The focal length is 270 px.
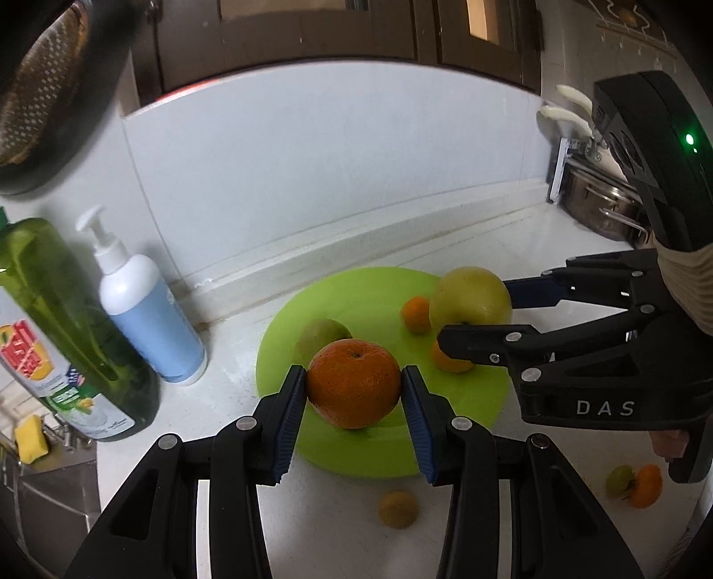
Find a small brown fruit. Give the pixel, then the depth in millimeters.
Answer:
[398, 509], 132 millimeters

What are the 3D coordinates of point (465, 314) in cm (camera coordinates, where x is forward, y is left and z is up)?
(13.3, -5.8, -0.6)

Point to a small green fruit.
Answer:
(620, 480)

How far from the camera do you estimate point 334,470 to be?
15.7 centimetres

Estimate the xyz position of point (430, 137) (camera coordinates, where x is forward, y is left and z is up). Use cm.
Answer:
(29.9, -10.1, 21.4)

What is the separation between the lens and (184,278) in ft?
0.857

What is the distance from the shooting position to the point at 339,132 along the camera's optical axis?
249mm

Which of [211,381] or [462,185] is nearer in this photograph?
[211,381]

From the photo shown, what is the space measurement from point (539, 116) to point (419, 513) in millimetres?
643

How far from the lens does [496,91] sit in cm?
28.5

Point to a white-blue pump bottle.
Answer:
(147, 311)

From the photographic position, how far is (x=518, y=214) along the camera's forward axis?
1.469ft

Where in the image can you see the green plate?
(369, 293)

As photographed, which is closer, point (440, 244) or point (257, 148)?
point (257, 148)

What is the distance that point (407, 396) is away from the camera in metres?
0.103

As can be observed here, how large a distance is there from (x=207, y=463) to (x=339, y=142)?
0.961ft

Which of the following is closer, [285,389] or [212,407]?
[285,389]

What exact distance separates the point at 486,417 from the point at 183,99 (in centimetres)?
36.3

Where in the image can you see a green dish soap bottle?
(58, 329)

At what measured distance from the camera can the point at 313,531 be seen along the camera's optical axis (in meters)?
0.139

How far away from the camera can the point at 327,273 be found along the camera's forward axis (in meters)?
0.338

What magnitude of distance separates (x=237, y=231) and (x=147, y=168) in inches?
4.76
